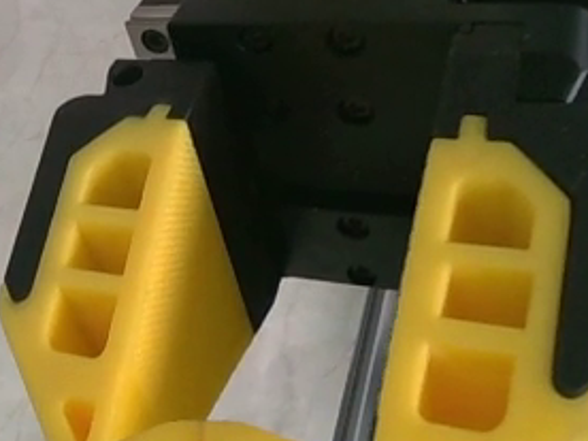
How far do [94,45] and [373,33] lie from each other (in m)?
0.425

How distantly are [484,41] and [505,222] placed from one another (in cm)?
2.9

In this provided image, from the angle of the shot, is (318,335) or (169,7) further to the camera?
(318,335)

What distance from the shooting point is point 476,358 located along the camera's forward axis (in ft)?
0.351

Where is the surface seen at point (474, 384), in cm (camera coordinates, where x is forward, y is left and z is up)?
(10.9, -2.2, -2.0)

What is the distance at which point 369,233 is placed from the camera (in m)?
0.169

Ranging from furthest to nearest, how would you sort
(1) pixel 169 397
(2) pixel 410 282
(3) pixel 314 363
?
(3) pixel 314 363, (1) pixel 169 397, (2) pixel 410 282

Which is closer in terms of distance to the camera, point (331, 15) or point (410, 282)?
point (410, 282)

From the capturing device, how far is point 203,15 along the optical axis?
14.5cm

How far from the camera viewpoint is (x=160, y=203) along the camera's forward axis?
12.8cm

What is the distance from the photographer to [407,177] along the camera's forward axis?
6.24 inches

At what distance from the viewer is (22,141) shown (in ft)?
1.520

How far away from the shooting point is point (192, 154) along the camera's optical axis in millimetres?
135

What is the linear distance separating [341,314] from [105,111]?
40.1 cm

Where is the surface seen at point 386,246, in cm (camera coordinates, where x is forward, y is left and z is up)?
(17.0, -1.8, -0.5)

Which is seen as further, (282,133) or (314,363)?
(314,363)

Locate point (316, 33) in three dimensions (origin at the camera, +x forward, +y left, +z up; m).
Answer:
(0.138, -0.004, 0.031)

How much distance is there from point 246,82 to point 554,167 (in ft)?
0.194

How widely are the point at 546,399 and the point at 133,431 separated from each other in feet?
0.185

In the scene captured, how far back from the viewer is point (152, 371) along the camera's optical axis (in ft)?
0.412

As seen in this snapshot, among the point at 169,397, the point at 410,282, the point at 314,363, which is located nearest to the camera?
the point at 410,282

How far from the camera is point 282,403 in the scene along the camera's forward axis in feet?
1.554
